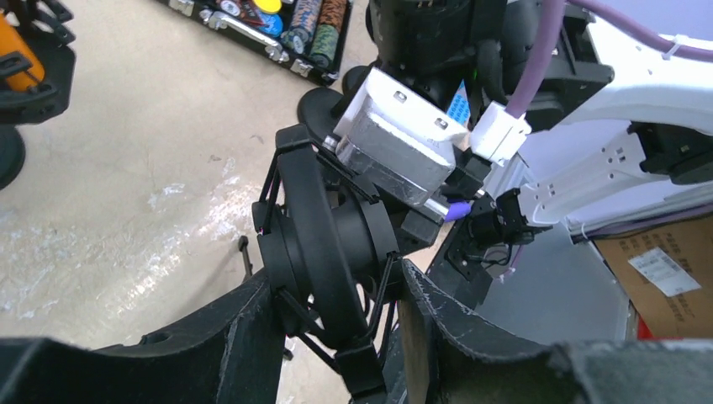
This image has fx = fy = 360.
<question>What lateral offset do the fingertips have to make up to be aligned with the orange microphone?</question>
<answer>Left 20.1 cm</answer>
<question>Along the tool's pointing axis, how far past the tip is the orange microphone?</question>
<answer>12.6 cm</answer>
